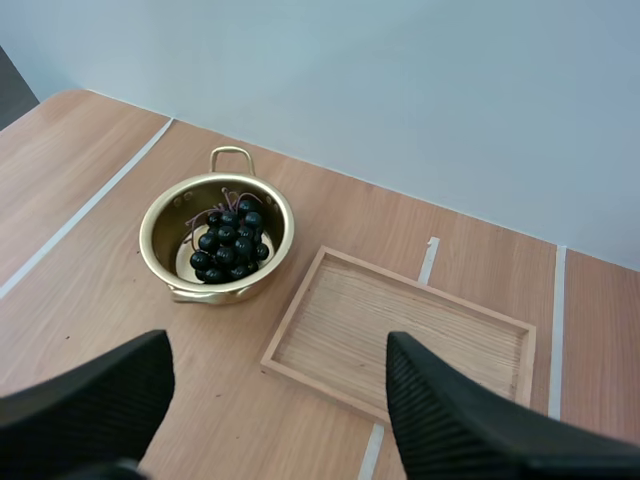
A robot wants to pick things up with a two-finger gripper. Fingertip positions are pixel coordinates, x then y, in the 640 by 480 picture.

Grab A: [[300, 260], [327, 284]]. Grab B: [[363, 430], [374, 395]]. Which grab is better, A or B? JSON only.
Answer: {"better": "B", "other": "blocked"}

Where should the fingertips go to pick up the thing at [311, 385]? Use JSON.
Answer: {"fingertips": [[374, 434], [385, 402]]}

